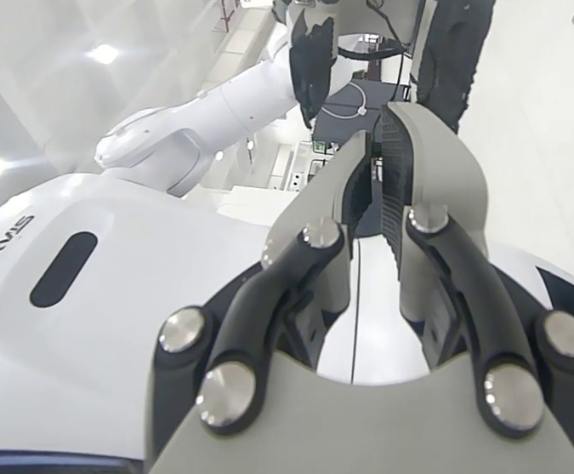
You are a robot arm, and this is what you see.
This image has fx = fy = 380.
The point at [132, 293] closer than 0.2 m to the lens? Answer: no
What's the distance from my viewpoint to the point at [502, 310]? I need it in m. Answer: 0.069
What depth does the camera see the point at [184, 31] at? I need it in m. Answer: 6.211
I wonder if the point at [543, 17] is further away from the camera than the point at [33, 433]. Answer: yes
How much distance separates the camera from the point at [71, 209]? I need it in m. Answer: 0.433
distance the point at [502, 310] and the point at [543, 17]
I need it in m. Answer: 2.181
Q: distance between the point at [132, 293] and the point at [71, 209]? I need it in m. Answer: 0.111
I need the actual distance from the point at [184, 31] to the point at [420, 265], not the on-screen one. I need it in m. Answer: 7.239
